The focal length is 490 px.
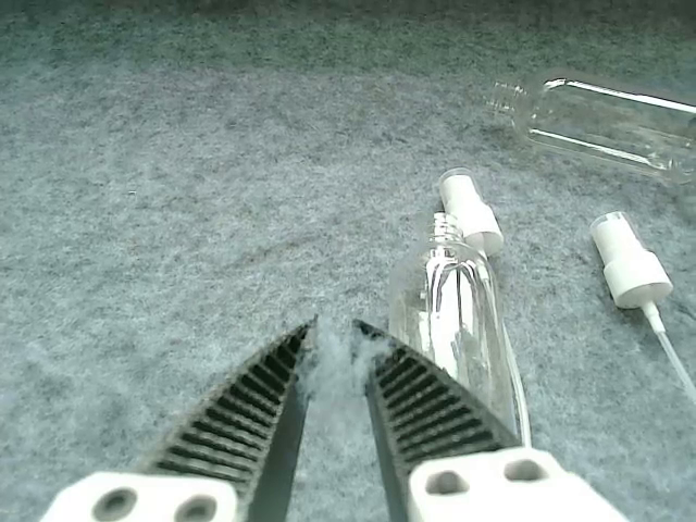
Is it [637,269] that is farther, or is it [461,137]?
[461,137]

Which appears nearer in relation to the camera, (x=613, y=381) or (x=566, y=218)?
(x=613, y=381)

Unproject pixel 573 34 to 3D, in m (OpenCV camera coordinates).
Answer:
(0.181, -0.179, 0.396)

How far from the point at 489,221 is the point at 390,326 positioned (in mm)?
74

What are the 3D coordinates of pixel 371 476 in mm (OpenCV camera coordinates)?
(8, 79, 178)

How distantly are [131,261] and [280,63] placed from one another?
6.94 inches

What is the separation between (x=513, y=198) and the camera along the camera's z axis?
0.274m

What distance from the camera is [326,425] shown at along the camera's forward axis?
7.35 inches

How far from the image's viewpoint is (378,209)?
0.847 feet

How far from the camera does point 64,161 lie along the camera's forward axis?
255 millimetres

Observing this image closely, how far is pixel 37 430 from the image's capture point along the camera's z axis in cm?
17.6

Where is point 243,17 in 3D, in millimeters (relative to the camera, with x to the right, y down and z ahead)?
(-76, -173, 357)

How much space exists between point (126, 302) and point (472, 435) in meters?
0.167

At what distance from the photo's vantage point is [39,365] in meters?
0.190

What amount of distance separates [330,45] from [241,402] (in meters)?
0.304

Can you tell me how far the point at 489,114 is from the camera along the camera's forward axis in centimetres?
31.9

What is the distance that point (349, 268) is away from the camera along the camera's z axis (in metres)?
0.233

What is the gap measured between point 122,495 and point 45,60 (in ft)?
1.046

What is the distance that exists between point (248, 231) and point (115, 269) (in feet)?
0.200

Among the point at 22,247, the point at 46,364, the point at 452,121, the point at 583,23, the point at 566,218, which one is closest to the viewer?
the point at 46,364

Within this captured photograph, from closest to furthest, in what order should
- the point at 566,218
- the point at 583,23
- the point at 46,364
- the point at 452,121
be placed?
the point at 46,364 → the point at 566,218 → the point at 452,121 → the point at 583,23

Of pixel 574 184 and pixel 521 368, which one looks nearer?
pixel 521 368

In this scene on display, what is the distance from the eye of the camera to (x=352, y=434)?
0.610ft
